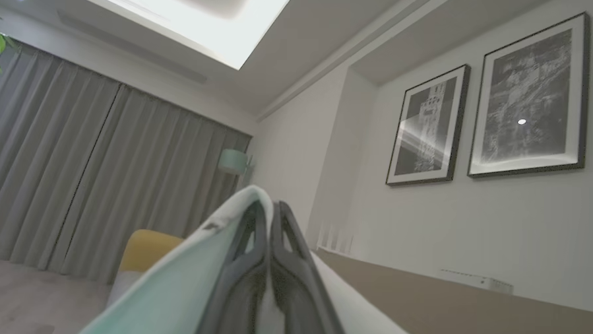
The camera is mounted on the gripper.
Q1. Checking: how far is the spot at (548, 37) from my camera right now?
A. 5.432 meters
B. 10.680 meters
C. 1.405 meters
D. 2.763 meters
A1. C

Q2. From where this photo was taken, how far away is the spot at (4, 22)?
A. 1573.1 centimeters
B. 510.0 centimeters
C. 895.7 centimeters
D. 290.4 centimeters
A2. D

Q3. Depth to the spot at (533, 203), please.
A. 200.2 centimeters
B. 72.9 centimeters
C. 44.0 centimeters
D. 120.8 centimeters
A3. D

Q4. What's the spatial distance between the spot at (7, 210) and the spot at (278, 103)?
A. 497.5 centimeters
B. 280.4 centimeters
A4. B

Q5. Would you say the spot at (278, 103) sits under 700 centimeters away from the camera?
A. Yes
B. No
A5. A

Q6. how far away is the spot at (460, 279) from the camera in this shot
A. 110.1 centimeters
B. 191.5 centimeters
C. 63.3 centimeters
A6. A

